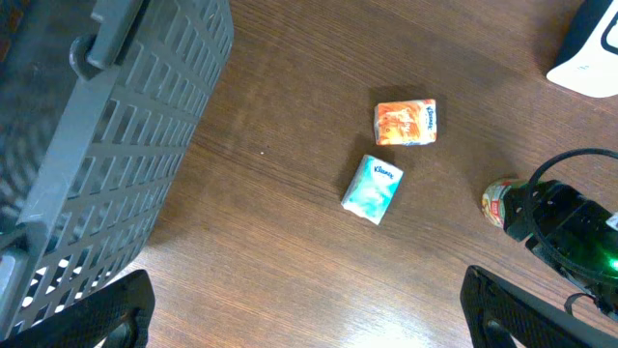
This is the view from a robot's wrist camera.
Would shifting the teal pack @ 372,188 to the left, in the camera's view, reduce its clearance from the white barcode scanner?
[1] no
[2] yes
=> [1]
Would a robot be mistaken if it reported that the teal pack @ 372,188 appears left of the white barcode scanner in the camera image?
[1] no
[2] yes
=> [1]
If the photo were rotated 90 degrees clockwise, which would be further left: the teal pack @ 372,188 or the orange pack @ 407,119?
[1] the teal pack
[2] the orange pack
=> [1]
